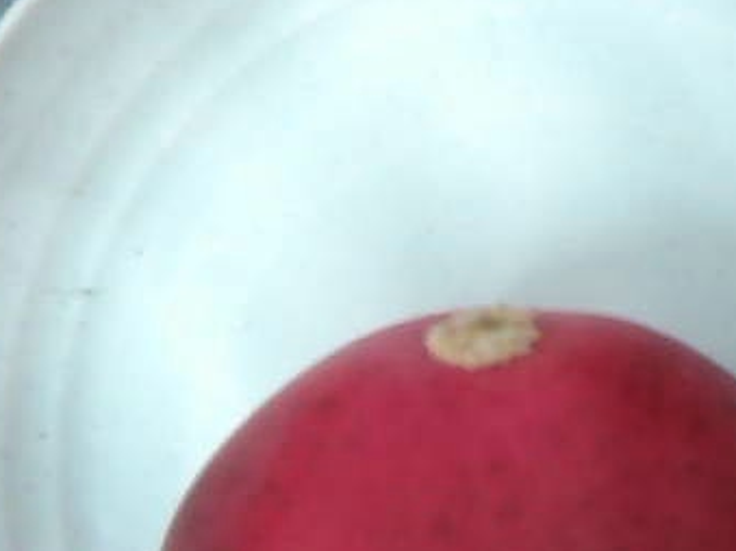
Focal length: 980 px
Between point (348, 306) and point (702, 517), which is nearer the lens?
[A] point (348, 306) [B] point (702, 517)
B
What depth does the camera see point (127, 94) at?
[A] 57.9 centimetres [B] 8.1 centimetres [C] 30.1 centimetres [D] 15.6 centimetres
D
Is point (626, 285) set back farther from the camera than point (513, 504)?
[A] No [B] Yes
B
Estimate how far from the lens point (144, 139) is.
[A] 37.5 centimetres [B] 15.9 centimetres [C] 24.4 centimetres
B
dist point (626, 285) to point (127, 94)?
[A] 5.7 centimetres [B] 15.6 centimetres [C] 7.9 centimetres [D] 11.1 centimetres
C
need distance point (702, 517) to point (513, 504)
1.6 centimetres
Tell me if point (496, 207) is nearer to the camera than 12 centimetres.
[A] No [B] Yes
A
